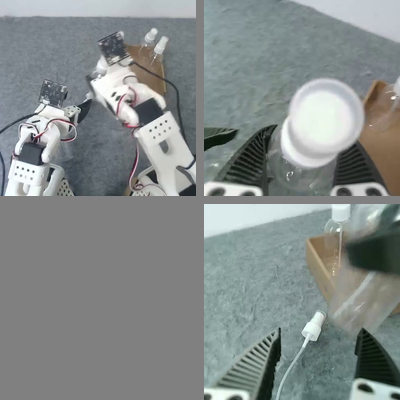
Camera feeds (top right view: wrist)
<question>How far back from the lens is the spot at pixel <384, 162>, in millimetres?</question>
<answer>346 millimetres</answer>
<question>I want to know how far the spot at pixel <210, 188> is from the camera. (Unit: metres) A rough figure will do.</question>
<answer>0.08 metres</answer>
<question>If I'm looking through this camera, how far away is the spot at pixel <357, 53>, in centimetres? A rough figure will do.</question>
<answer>48 centimetres</answer>
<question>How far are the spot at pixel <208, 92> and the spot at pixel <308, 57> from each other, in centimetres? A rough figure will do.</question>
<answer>25 centimetres</answer>
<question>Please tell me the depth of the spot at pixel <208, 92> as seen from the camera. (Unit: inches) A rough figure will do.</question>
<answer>16 inches</answer>
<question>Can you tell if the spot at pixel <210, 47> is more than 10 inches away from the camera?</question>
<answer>yes</answer>
